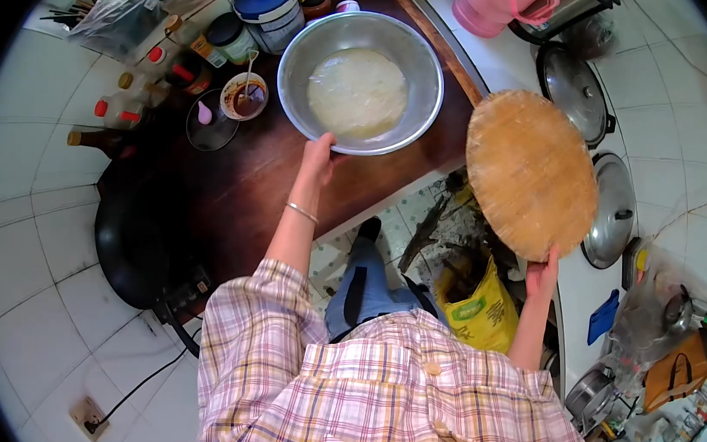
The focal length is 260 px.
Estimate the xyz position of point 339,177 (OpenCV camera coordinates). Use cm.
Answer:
(-3.0, -9.4, 56.7)

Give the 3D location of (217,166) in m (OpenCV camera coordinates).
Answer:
(-0.334, -0.137, 0.579)

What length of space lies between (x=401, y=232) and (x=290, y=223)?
1.076 meters

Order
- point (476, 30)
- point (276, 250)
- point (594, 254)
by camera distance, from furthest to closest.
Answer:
1. point (594, 254)
2. point (476, 30)
3. point (276, 250)

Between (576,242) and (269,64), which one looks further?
(269,64)

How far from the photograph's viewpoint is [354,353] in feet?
0.782

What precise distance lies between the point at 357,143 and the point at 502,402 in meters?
0.499

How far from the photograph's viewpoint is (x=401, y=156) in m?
0.580

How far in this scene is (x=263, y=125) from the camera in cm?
57.8

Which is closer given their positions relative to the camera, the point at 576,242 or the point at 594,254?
the point at 576,242

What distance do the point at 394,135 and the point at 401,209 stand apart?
2.929 feet

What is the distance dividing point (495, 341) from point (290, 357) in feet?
4.667

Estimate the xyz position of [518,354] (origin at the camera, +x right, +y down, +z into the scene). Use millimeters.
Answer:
(317, 254, 386)

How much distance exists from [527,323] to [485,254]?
109.1cm

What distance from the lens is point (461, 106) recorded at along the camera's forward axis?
576 millimetres

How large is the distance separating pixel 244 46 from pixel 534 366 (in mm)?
909

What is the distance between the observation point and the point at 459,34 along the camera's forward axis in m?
0.535

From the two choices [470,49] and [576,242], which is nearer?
[576,242]

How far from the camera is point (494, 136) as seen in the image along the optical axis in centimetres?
44.9

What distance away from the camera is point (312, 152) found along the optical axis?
0.431 m

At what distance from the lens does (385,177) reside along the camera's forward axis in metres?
0.587

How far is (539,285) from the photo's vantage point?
421mm

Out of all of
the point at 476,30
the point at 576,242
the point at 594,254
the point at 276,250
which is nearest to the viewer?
the point at 276,250
